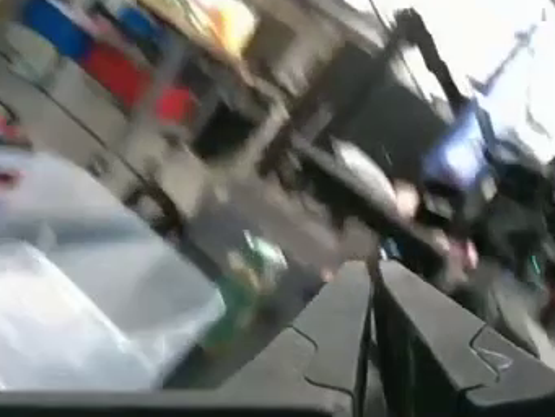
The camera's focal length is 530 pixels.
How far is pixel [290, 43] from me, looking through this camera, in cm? Roughly 390.6 centimetres.
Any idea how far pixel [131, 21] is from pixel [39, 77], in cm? Best guess: 77.3 centimetres.
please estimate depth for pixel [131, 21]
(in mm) About 3761 millimetres.
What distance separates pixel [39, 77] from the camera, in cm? 388.3 centimetres.
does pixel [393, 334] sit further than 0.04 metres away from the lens Yep
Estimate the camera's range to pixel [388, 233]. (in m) Roughly 1.112 metres from the viewpoint.
